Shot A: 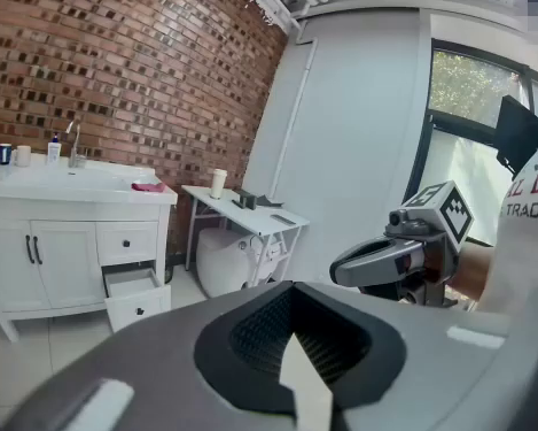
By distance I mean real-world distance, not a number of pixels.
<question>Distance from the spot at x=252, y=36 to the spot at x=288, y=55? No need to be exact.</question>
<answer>0.5 meters</answer>
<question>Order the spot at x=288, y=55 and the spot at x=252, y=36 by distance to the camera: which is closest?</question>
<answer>the spot at x=252, y=36</answer>
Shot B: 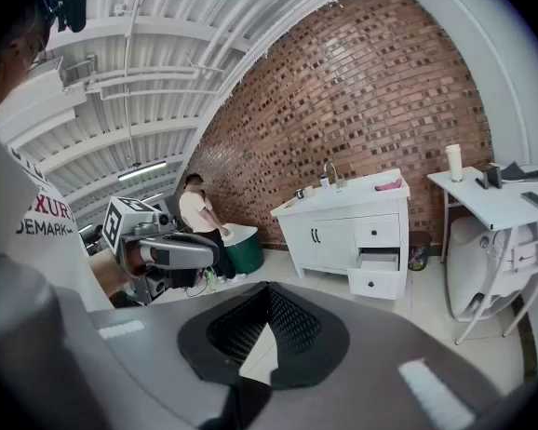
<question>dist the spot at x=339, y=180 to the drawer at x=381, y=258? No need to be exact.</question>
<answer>0.8 meters</answer>
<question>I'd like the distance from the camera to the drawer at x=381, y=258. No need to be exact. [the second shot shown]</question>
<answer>0.8 meters</answer>
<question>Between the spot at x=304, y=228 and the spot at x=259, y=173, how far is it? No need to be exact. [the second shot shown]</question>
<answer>1.3 meters</answer>
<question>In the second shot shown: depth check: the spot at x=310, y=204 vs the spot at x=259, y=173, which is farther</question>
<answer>the spot at x=259, y=173</answer>
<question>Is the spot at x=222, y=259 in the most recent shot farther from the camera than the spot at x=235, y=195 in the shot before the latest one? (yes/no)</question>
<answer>yes</answer>
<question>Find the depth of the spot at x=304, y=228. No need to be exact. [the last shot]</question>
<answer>1.3 meters</answer>
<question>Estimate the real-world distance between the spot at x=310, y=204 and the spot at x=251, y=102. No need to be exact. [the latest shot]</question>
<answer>1.8 meters</answer>
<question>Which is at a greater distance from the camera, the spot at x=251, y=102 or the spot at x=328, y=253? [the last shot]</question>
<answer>the spot at x=251, y=102</answer>
